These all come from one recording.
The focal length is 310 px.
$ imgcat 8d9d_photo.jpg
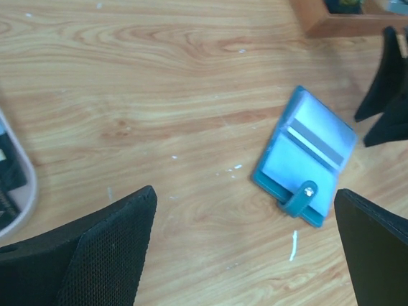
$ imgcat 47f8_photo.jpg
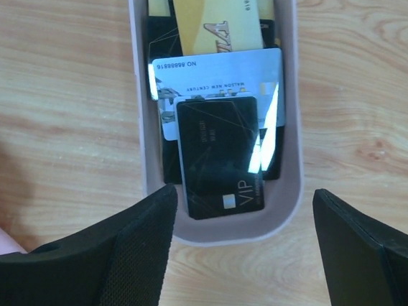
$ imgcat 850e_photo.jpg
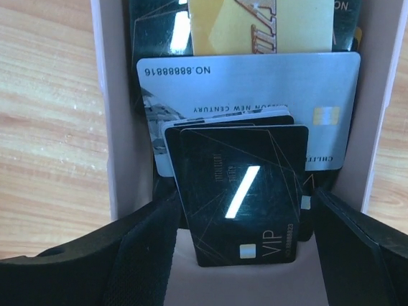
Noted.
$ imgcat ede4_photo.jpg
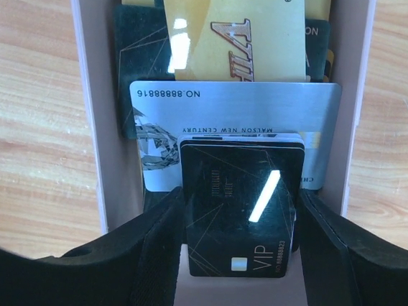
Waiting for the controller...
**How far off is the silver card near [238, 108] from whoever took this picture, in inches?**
Depth: 5.1 inches.

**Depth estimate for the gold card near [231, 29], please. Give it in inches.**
Somewhere near 4.8 inches.

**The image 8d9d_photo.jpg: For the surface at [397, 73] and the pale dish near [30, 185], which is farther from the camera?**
It would be the surface at [397, 73].

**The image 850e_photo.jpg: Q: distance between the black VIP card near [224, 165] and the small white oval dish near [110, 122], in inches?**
It's about 1.9 inches.

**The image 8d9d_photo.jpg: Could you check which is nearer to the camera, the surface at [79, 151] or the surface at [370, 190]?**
The surface at [79, 151] is closest.

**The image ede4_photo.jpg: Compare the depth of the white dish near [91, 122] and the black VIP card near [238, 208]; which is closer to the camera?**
Going with the white dish.

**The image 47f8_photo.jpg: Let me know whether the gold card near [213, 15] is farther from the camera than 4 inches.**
Yes

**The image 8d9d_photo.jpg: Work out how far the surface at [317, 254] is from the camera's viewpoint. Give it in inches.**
I'd estimate 13.4 inches.

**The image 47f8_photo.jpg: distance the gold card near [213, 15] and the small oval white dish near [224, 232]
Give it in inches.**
Straight line: 5.8 inches.

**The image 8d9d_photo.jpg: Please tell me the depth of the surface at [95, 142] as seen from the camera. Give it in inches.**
11.5 inches or so.

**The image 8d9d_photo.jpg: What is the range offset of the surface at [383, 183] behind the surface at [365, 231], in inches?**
Close to 12.2 inches.

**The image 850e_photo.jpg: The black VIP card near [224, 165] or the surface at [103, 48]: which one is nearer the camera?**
That's the surface at [103, 48].

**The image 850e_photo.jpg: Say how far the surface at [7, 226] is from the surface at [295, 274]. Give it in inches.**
My estimate is 6.1 inches.

